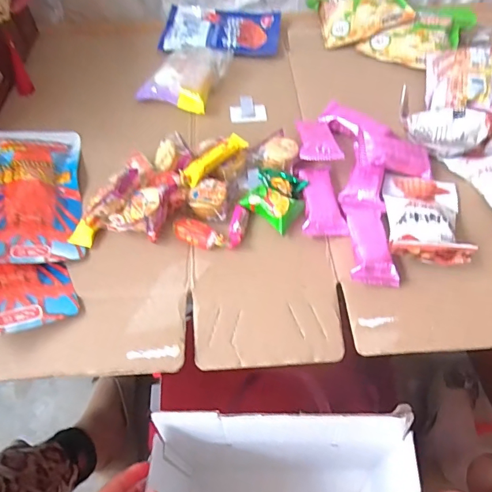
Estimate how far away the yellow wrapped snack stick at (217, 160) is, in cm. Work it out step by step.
Edge pixels: (183, 181), (242, 137)
Physical size ≈ 8.0 cm
Size in pixels = √((242 - 183)² + (181 - 137)²) = 74 px
Focal length ≈ 430 px
Depth = focal length × physical size / size in pixels = 430 × 8.0 / 74 = 46.5 cm
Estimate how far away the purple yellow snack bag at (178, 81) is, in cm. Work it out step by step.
Edge pixels: (136, 99), (231, 54)
Physical size ≈ 14.1 cm
Size in pixels = √((231 - 136)² + (99 - 54)²) = 105 px
Depth = focal length × physical size / size in pixels = 430 × 14.1 / 105 = 57.7 cm
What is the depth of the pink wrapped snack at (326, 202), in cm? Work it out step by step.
Edge pixels: (321, 168), (325, 237)
Physical size ≈ 7.3 cm
Size in pixels = √((325 - 321)² + (237 - 168)²) = 69 px
Depth = focal length × physical size / size in pixels = 430 × 7.3 / 69 = 45.5 cm
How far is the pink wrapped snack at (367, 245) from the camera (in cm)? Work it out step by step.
Edge pixels: (365, 205), (375, 285)
Physical size ≈ 7.9 cm
Size in pixels = √((375 - 365)² + (285 - 205)²) = 81 px
Depth = focal length × physical size / size in pixels = 430 × 7.9 / 81 = 41.9 cm
